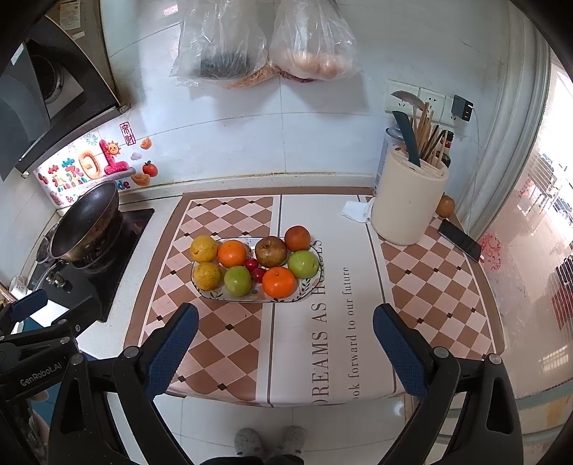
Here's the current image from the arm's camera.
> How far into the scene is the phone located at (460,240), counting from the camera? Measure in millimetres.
~477 millimetres
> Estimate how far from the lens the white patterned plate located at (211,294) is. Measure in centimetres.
~42.2 centimetres
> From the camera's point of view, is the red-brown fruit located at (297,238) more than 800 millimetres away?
no
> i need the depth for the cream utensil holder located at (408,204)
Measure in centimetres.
~40.6 centimetres
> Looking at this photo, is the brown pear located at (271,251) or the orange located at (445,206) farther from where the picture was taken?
the orange
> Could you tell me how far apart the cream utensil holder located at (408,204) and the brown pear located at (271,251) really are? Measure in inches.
~11.9 inches
